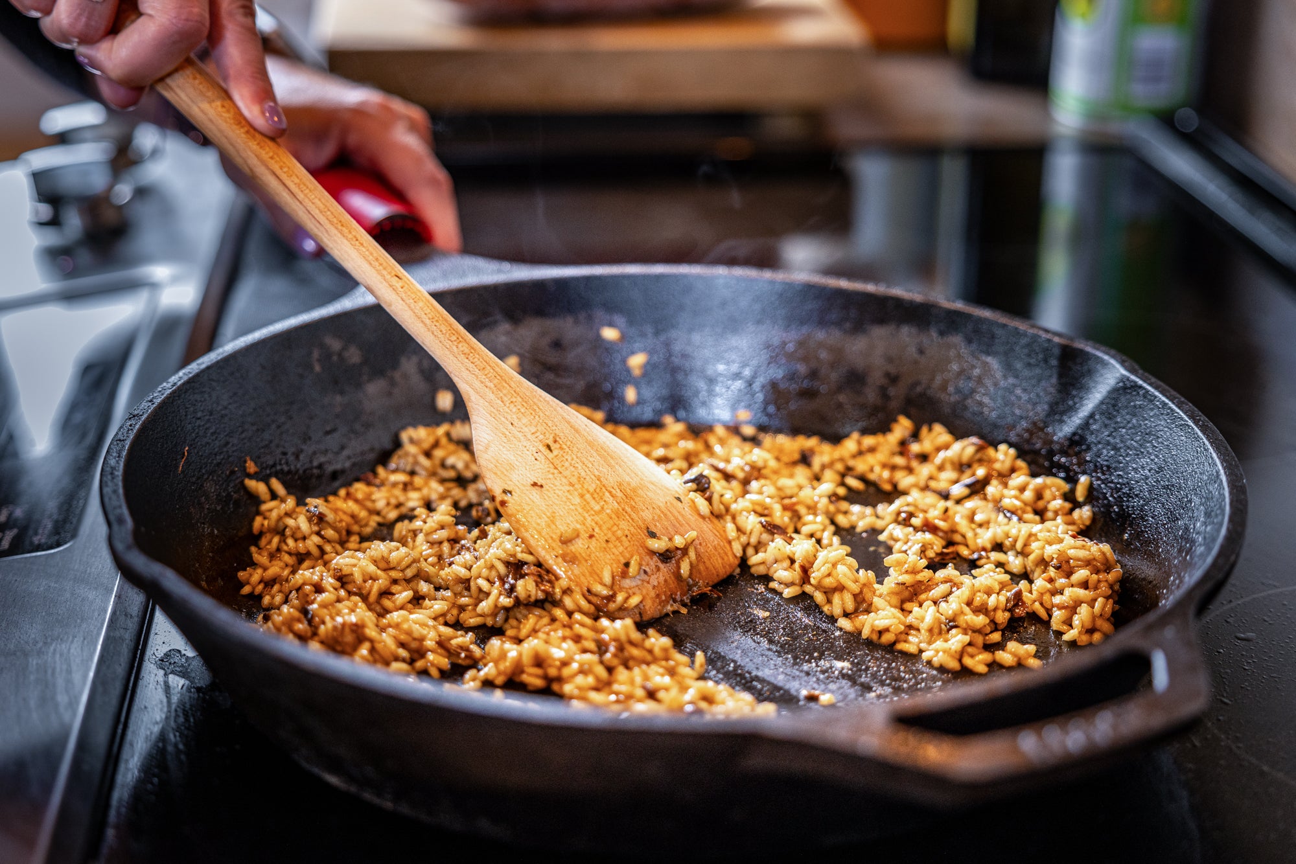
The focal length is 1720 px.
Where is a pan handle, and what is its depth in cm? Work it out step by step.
Location: (1035, 738)
Endpoints: (794, 738), (1206, 684)
Size in pixels = sqrt((1206 - 794)^2 + (738 - 684)^2) = 416 px
True size ≈ 8.9 cm
Depth = focal length * true size / size in pixels = 1720 * 8.9 / 416 = 36.8 cm
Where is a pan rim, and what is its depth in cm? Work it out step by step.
Location: (667, 720)
Endpoints: (115, 541), (1235, 541)
Size in pixels = 1235 - 115 = 1120 px
True size ≈ 25.9 cm
Depth = focal length * true size / size in pixels = 1720 * 25.9 / 1120 = 39.8 cm
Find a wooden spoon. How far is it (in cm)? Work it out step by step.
Location: (501, 409)
Endpoints: (175, 72), (683, 596)
Size in pixels = sqrt((683 - 175)^2 + (596 - 72)^2) = 730 px
True size ≈ 21.8 cm
Depth = focal length * true size / size in pixels = 1720 * 21.8 / 730 = 51.4 cm
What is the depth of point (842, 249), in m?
0.75
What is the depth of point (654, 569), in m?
0.51
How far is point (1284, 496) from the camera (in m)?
0.55
